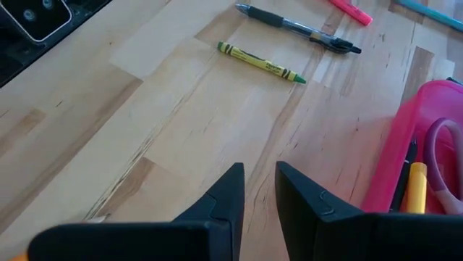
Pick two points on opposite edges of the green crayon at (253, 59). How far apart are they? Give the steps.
Real size ≈ 9.3 cm
Endpoints: (217, 44), (305, 82)
Apparent size = √((305 − 217)² + (82 − 44)²) = 96 px
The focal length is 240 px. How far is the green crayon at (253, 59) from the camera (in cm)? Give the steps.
Depth = focal length × real size ÷ apparent size = 240 × 9.3 ÷ 96 = 23.2 cm
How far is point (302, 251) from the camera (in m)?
0.070
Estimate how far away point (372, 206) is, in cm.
17.6
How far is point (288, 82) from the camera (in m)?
0.225
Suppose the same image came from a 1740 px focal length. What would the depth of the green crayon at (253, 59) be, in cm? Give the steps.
Depth = focal length × real size ÷ apparent size = 1740 × 9.3 ÷ 96 = 168.6 cm
